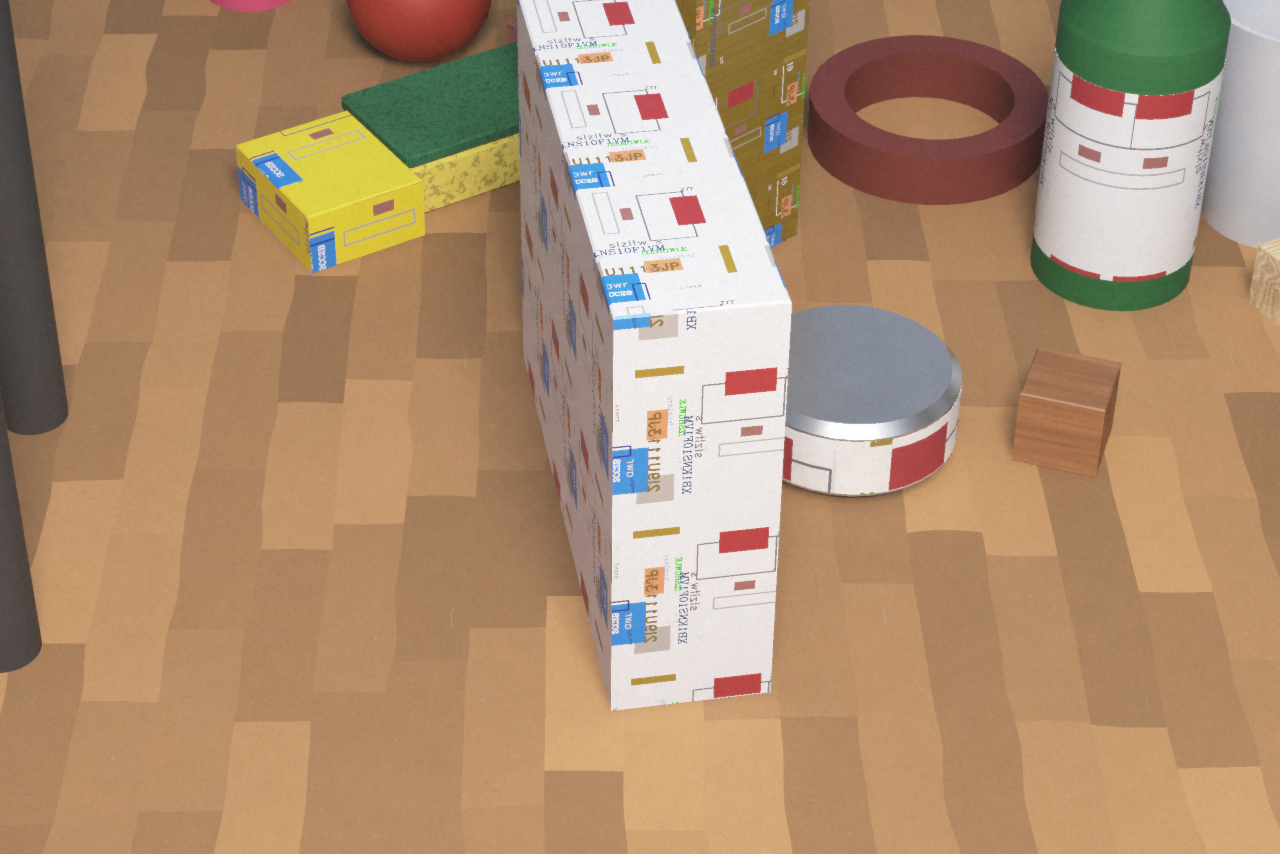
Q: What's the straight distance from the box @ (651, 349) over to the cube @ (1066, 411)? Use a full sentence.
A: Measured in 3D, the distance from the box @ (651, 349) to the cube @ (1066, 411) is 9.5 in.
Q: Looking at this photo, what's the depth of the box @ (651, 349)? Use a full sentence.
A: The range from the camera to the box @ (651, 349) is 33.6 in.
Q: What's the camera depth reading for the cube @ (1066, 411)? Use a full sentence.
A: The camera is separated from the cube @ (1066, 411) by 40.8 in.
